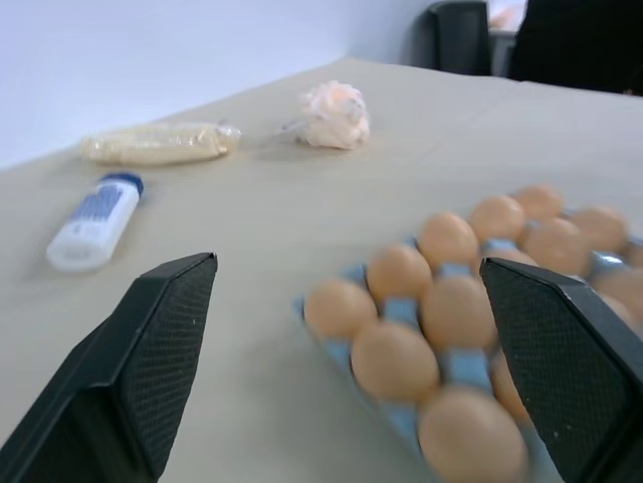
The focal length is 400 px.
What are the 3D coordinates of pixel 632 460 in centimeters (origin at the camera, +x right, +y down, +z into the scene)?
(4.5, 3.1, 5.7)

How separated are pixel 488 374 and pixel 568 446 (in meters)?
0.137

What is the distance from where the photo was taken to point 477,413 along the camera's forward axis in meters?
0.169

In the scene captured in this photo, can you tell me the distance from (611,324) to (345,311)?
16.1cm

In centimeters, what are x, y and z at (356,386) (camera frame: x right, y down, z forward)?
(2.2, 8.4, 23.1)

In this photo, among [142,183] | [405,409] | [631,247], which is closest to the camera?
[405,409]

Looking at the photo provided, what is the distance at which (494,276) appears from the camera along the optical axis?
0.098 meters

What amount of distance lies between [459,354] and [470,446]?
4.9cm

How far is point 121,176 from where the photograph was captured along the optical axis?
0.423 metres

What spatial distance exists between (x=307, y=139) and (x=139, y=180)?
0.215 m

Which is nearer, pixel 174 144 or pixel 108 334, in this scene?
pixel 108 334

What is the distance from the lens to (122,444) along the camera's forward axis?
0.061 meters

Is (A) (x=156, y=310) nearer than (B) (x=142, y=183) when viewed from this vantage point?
Yes

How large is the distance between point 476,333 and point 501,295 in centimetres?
12.1

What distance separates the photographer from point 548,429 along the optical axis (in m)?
0.073

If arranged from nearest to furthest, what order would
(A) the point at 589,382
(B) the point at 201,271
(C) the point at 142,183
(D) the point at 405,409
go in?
1. (A) the point at 589,382
2. (B) the point at 201,271
3. (D) the point at 405,409
4. (C) the point at 142,183

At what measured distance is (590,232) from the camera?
28.6cm

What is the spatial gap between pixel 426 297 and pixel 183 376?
0.573 ft

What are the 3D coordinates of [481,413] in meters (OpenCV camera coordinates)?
(0.070, 0.073, 0.169)

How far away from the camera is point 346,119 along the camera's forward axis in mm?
493

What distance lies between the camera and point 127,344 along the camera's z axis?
61 mm

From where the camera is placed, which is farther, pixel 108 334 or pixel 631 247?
pixel 631 247

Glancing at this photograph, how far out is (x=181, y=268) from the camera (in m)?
0.084
